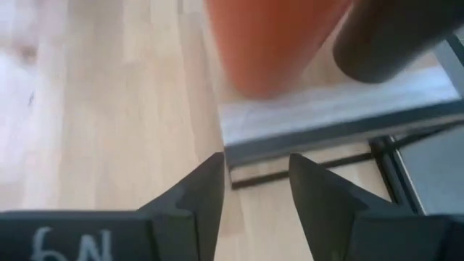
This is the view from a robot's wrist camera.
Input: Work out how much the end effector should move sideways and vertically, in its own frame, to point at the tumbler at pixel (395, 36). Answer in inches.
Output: right 3.5 in, up 2.3 in
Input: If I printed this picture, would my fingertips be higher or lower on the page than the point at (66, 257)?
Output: higher
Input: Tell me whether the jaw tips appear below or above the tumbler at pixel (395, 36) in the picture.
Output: below
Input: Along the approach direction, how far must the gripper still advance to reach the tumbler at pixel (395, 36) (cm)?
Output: ~5.9 cm
